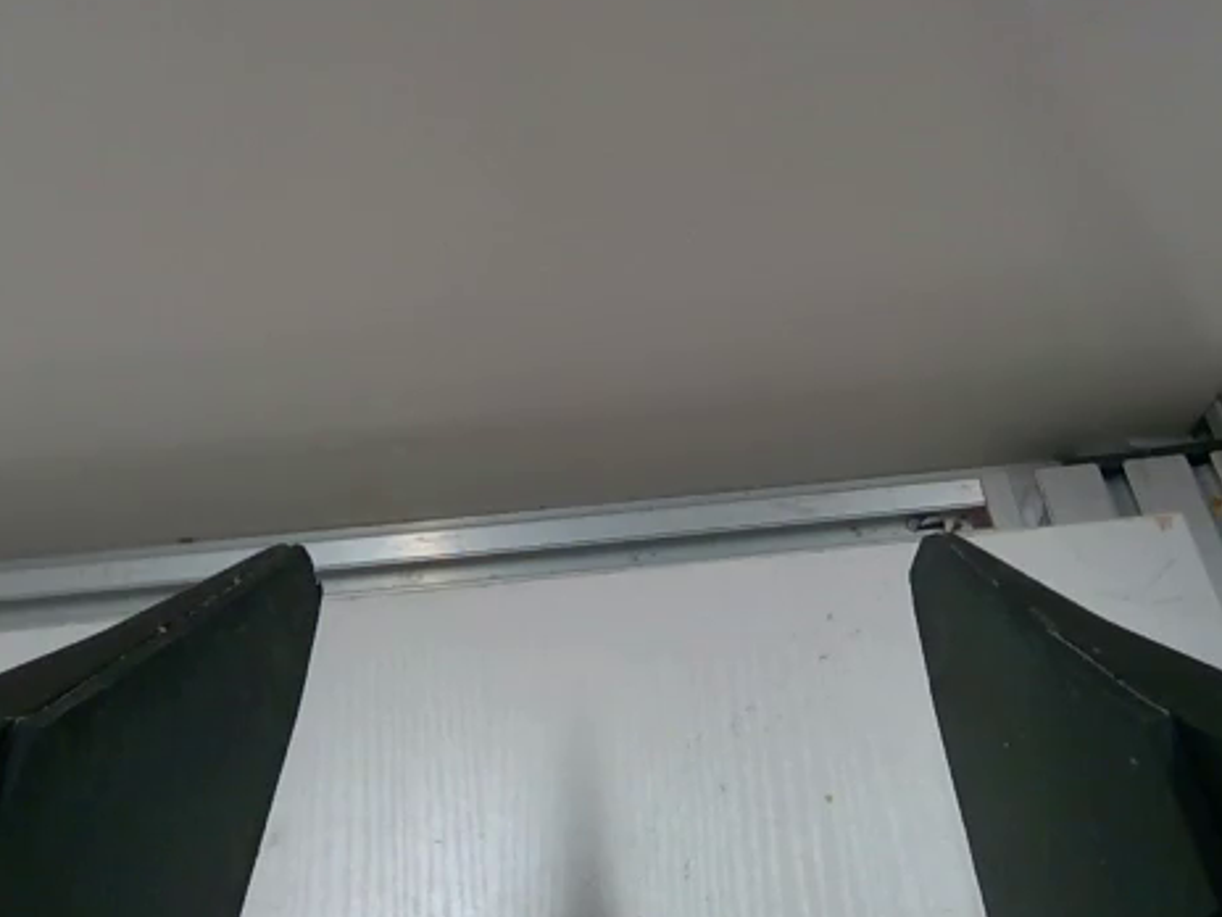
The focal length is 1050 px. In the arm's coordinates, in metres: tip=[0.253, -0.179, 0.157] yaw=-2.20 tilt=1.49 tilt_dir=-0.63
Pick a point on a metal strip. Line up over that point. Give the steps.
Metal strip: pixel (146, 573)
Going straight down, the gripper lands at: (658, 819)
Gap right in the picture ≈ -0.153 m
Gap up in the picture ≈ 0.074 m
Picture right, in the arm's axes = (cos(yaw), sin(yaw)) = (cos(-2.20), sin(-2.20)) = (-0.589, -0.808)
Picture up, in the arm's axes = (-sin(yaw), cos(yaw)) = (0.808, -0.589)
Move = gap right · picture right + gap up · picture up = -0.153 · (-0.589, -0.808) + 0.074 · (0.808, -0.589) = (0.150, 0.080) m
Goal = tip + move = (0.253, -0.179) + (0.150, 0.080) = (0.403, -0.099) m
Length of the move = √(0.150² + 0.080²) = 0.170 m
Lined up before the move (within 0.02 m)? 0.170 ≥ 0.02, so no
